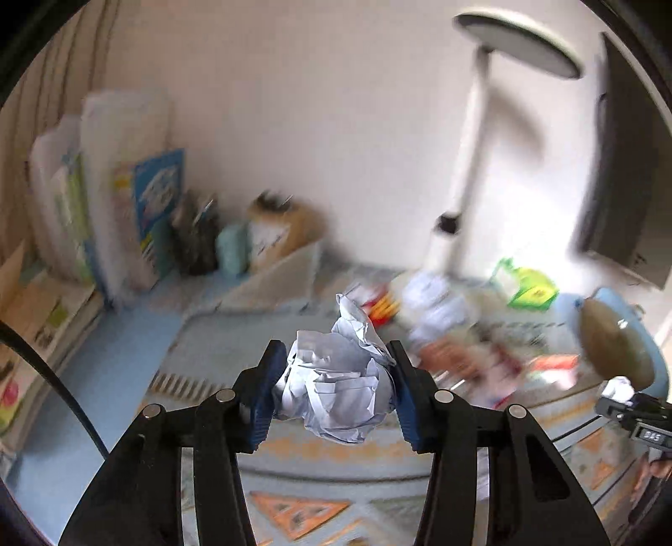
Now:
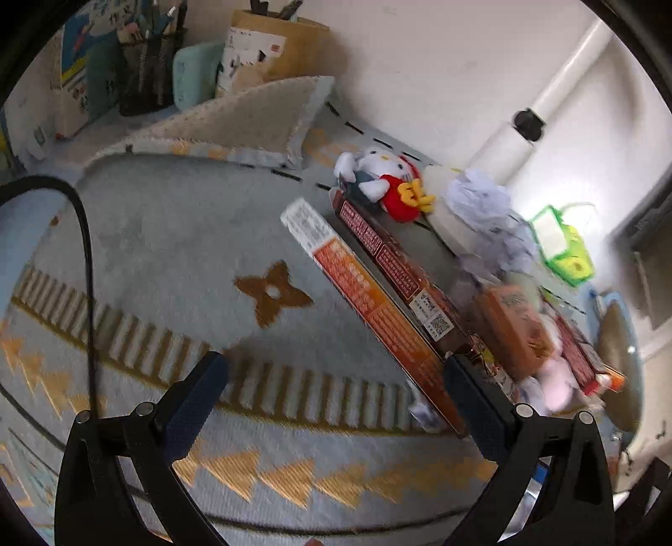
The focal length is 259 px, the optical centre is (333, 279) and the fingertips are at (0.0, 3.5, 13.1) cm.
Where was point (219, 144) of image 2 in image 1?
[268, 302]
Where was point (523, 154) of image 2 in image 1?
[452, 245]
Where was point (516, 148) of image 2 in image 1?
[442, 244]
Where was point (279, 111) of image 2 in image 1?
[296, 274]
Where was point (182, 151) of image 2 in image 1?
[249, 310]
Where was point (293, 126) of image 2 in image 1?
[306, 282]
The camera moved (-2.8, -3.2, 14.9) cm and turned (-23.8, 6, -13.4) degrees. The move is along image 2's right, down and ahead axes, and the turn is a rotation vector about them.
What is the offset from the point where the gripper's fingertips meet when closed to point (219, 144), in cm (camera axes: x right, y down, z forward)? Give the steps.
In image 1: (268, 302)
Lens distortion: too large to triangulate
Depth ~ 15.3 cm
Right of the camera ~ -8.1 cm
Down from the camera ~ -9.6 cm
From the fingertips = (right, down, depth) - fingertips = (-8.1, -9.6, 15.3) - (0.0, 3.5, 13.1) = (-8.1, -13.1, 2.2) cm
If I closed now, would that point be between the fingertips? no
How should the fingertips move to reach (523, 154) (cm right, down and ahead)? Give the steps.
In image 1: (452, 245)
Lens distortion: too large to triangulate
Depth ~ 18.5 cm
Right of the camera ~ 19.0 cm
Down from the camera ~ -12.5 cm
From the fingertips = (right, down, depth) - fingertips = (19.0, -12.5, 18.5) - (0.0, 3.5, 13.1) = (19.0, -16.0, 5.4) cm
If I closed now, would that point be between the fingertips? no
